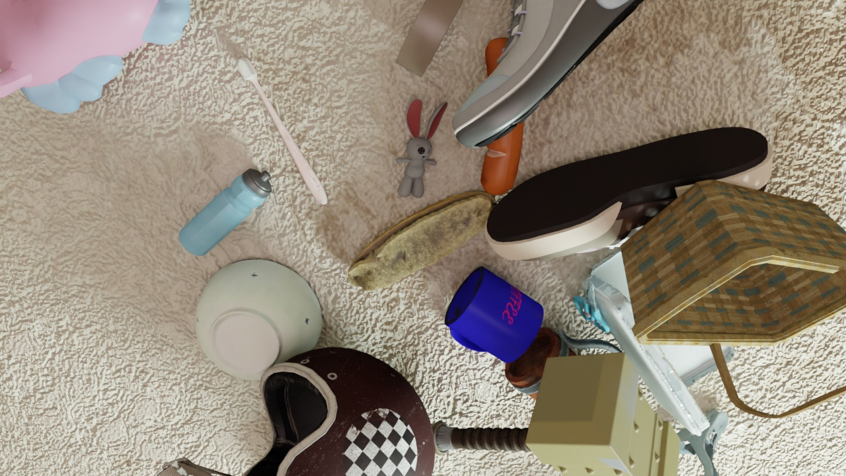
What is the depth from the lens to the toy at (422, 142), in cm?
66.4
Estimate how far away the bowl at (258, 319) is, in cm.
72.3
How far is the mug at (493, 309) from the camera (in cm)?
71.0
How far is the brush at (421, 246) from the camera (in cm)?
69.2
